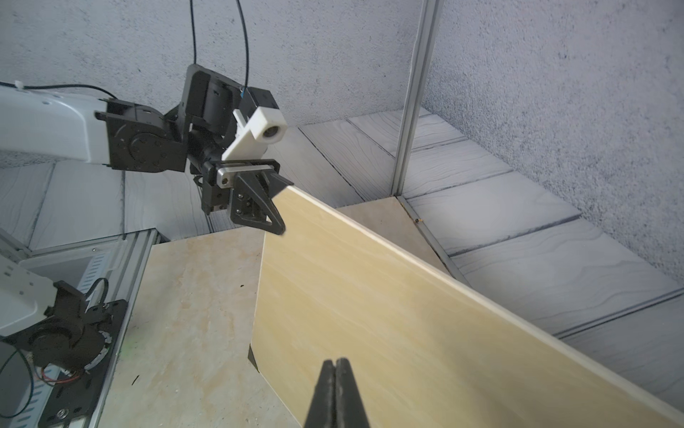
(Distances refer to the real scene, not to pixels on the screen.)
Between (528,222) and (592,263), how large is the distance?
0.101 metres

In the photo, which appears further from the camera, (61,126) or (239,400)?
(239,400)

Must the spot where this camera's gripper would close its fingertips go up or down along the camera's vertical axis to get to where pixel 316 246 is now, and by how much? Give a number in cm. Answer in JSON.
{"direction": "up", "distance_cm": 3.2}

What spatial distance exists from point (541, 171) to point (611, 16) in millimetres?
185

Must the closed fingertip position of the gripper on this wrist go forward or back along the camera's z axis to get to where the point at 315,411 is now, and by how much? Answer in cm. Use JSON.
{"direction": "back", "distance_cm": 2.8}

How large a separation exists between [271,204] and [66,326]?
392 mm

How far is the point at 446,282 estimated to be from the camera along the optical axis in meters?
0.165

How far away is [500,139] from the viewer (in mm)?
452

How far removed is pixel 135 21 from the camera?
1.345 ft

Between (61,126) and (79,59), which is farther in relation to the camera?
(79,59)

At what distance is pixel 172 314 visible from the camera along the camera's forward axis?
0.487m

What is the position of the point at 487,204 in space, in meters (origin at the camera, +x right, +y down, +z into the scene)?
(0.310, -0.044, 0.494)

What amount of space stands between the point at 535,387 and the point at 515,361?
1.6 centimetres

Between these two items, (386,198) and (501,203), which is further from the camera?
(386,198)

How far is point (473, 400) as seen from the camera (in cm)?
16.9

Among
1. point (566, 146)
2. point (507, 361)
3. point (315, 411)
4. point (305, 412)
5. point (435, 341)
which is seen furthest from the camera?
point (566, 146)

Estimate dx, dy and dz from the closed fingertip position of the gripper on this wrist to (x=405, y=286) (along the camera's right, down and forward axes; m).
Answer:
(0.052, -0.008, 0.090)

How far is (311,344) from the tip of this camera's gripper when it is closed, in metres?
0.206

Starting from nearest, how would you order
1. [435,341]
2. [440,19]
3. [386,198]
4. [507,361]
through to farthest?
[507,361] → [435,341] → [440,19] → [386,198]

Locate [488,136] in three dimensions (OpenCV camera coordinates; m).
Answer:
(0.300, -0.169, 0.474)

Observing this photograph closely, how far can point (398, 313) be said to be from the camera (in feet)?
0.639

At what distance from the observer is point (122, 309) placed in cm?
48.6

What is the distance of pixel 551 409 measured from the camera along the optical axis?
0.141 metres

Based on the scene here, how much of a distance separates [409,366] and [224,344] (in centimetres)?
38.0

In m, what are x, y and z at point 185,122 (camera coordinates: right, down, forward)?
(-0.178, -0.114, 0.280)

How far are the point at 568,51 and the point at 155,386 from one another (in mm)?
791

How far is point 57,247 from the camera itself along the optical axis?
0.596m
